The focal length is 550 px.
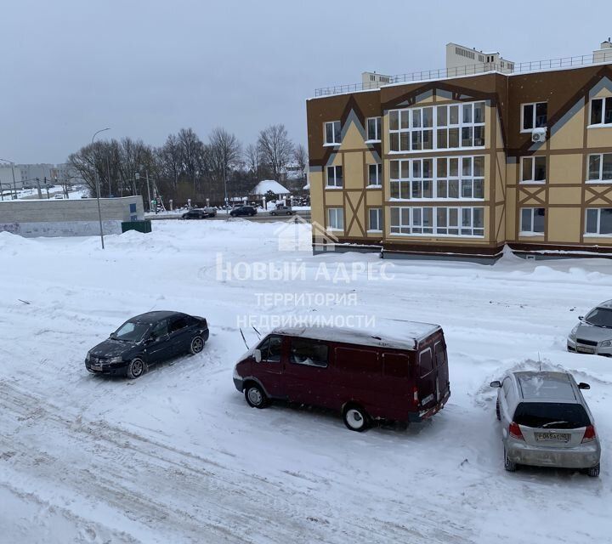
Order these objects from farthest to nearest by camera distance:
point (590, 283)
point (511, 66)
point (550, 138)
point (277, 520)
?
point (511, 66)
point (550, 138)
point (590, 283)
point (277, 520)

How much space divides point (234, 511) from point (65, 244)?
38.6 meters

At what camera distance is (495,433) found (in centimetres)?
956

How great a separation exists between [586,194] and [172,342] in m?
21.7

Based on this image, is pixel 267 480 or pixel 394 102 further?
pixel 394 102

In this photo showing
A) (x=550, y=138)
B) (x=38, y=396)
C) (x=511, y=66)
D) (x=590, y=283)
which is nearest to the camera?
(x=38, y=396)

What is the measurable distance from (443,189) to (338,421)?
66.7 feet

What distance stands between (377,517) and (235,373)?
4880 millimetres

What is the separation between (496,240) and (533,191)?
124 inches

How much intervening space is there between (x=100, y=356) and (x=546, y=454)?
10.0m

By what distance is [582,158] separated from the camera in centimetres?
2616

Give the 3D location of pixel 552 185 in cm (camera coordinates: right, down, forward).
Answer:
(1228, -429, 2716)

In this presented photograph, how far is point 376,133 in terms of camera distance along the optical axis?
101 feet

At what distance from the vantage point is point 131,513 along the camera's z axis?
7.72m

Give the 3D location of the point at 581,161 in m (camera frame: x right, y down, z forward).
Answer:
(13.22, -5.28, 26.19)

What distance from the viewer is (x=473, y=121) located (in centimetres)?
2664

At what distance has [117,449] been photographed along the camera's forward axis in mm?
9734

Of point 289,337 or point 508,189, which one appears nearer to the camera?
point 289,337

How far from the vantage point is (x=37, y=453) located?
9.73m

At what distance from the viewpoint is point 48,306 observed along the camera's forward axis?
2097 cm

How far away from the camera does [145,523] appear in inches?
294

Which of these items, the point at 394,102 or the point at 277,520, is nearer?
the point at 277,520

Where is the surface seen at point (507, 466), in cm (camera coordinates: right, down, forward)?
(305, 295, 829)
